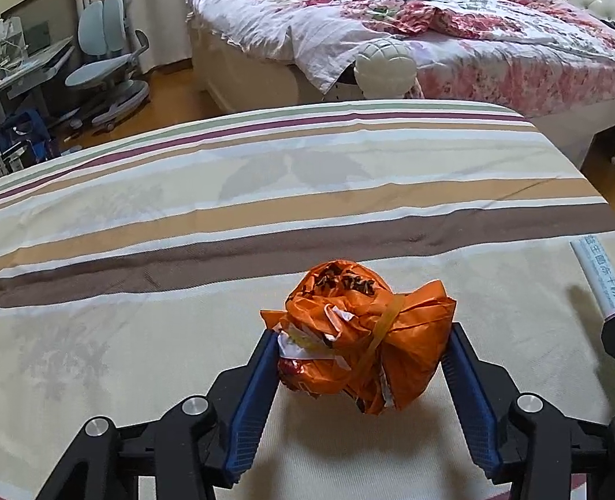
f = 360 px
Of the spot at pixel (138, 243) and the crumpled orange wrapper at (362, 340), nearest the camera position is the crumpled orange wrapper at (362, 340).
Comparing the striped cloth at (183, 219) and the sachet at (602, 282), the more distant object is the striped cloth.
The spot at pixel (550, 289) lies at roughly 15.3 cm from the camera.
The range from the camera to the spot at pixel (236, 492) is 10.7 cm.
